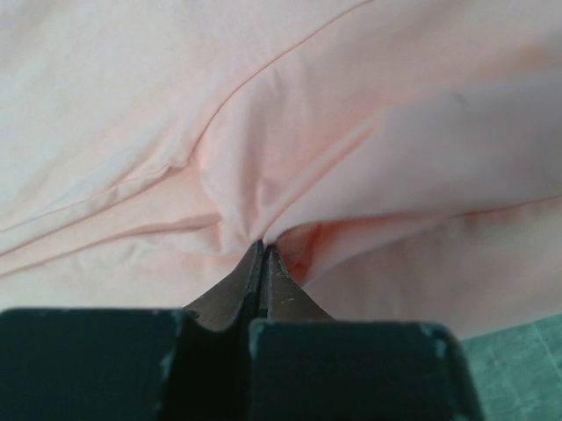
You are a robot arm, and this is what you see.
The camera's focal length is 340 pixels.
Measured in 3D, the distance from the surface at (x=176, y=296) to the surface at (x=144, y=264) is 1 inch.
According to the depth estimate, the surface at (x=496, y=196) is 6 inches from the camera.
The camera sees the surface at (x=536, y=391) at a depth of 6 inches.
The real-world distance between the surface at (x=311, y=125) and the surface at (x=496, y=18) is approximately 4 inches.
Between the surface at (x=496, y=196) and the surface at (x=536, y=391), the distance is 4 inches.
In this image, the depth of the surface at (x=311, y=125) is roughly 6 inches.
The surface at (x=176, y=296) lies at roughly 7 inches from the camera.
